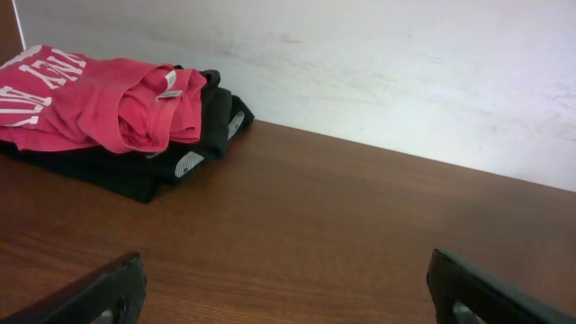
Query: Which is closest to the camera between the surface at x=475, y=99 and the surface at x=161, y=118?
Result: surface at x=161, y=118
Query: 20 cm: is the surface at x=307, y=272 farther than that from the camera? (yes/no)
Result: Yes
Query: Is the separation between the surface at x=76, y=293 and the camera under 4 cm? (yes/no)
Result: No
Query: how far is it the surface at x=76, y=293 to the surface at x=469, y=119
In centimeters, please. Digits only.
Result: 69.3
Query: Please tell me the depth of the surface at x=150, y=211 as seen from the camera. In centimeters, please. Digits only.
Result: 33.6
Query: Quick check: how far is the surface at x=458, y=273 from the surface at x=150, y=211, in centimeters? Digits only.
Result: 33.0
